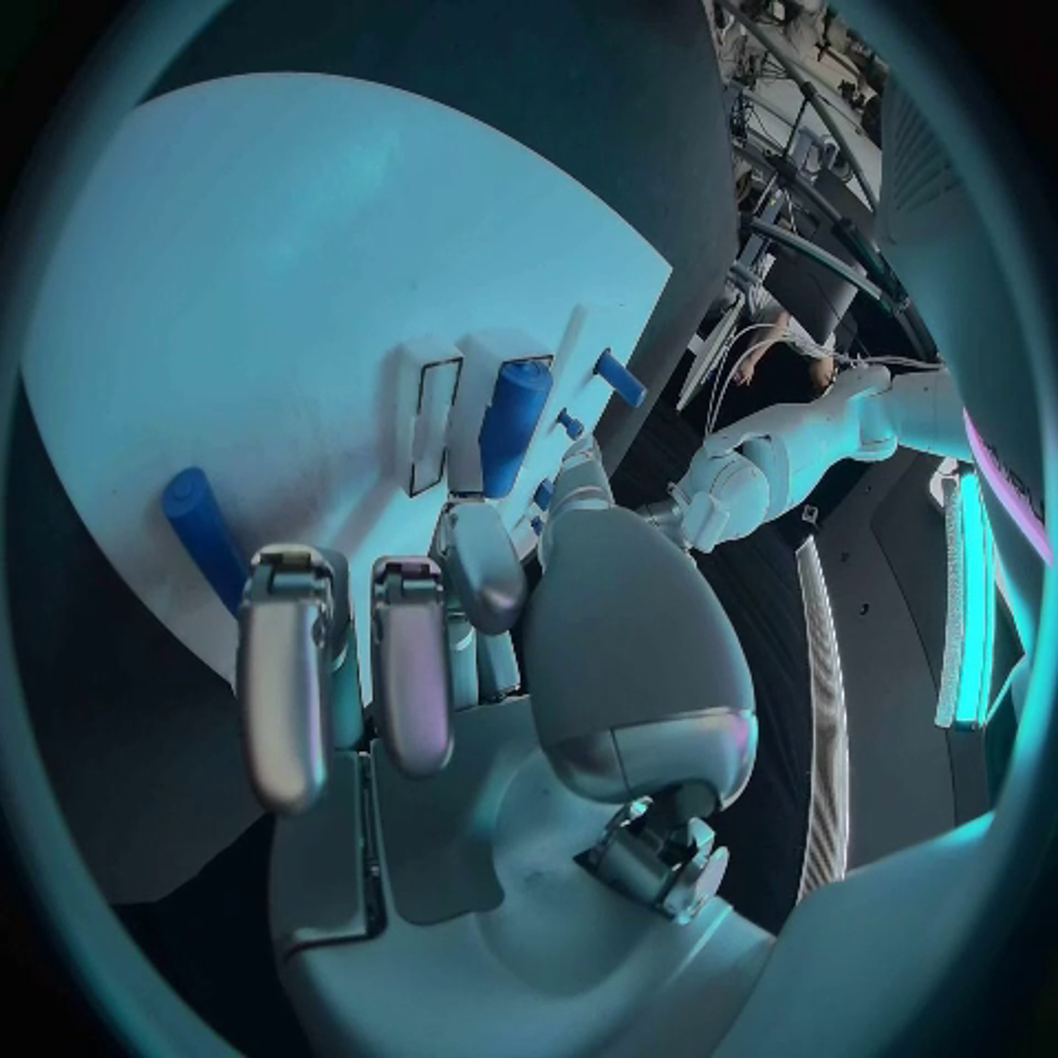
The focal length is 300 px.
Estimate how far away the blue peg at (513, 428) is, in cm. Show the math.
Physical size ≈ 2.3 cm
Edge pixels: (483, 418), (531, 434)
Apparent size = √((531 - 483)² + (434 - 418)²) = 51 px
Depth = focal length × physical size / apparent size = 300 × 2.3 / 51 = 13.5 cm
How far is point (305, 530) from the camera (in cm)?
10.3
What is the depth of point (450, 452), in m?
0.13
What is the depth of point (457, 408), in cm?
12.3
